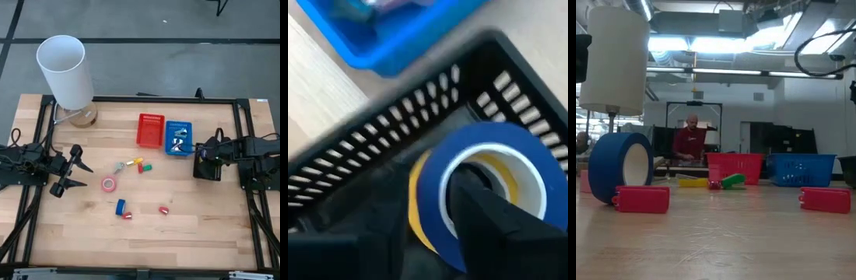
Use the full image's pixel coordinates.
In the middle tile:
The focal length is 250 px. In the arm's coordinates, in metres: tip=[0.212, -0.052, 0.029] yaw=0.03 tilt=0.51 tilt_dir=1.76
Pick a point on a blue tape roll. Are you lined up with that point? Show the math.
Blue tape roll: at (502, 147)
Spot straight below the gripper: (430, 182)
Offset right in the picture ≈ 0.029 m
Offset up in the picture ≈ 0.014 m
Picture right, in the arm's axes = (cos(yaw), sin(yaw)) = (cos(0.03), sin(0.03)) = (1.000, 0.030)
Picture up, in the arm's axes = (-sin(yaw), cos(yaw)) = (-0.030, 1.000)
Move = offset right × picture right + offset up × picture up = 0.029 × (1.000, 0.030) + 0.014 × (-0.030, 1.000) = (0.029, 0.015) m
Goal = tip + move = (0.212, -0.052) + (0.029, 0.015) = (0.241, -0.037) m
Distance to move = √(0.029² + 0.015²) = 0.033 m
Lined up (within 0.02 m)? 0.033 ≥ 0.02, so no
